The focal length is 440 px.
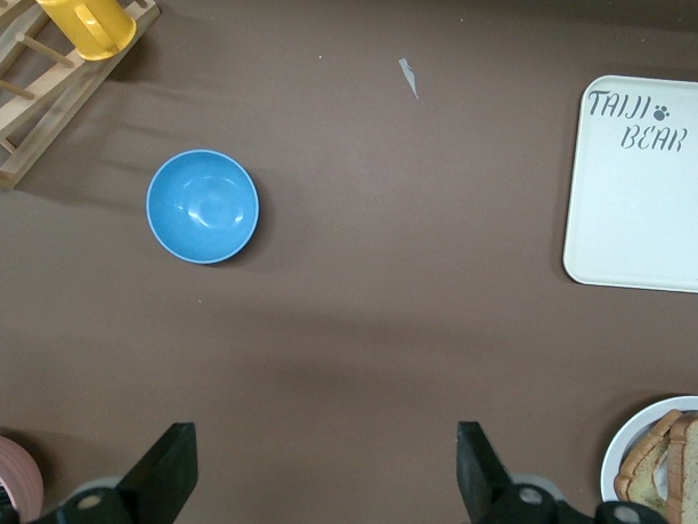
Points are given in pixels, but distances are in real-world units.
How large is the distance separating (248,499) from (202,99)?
21.04 inches

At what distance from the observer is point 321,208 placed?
0.573 m

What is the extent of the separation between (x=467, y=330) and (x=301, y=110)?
357mm

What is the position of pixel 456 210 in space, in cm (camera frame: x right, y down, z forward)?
(13.9, -6.6, 56.9)

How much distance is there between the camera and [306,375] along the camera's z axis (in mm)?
587

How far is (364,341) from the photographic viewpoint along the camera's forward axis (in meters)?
0.582

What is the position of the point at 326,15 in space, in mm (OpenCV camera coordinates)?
(-28, -312, 557)

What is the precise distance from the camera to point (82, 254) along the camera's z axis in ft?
1.914

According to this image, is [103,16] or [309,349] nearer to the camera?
[103,16]

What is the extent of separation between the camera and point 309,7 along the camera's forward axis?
0.557m

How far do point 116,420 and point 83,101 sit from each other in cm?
42.1

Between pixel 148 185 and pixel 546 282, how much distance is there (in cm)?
53.4

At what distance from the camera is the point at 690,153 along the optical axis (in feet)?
1.826

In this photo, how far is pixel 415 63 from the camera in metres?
0.559

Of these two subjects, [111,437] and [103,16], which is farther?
[111,437]

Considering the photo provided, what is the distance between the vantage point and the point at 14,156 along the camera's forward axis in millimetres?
559

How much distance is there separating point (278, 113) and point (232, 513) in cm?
53.9

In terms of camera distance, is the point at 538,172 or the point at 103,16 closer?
the point at 103,16

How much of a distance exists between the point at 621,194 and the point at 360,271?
0.351m

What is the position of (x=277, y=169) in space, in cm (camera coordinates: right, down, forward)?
(-9.2, -11.9, 57.1)

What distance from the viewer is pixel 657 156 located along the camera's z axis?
0.558 m
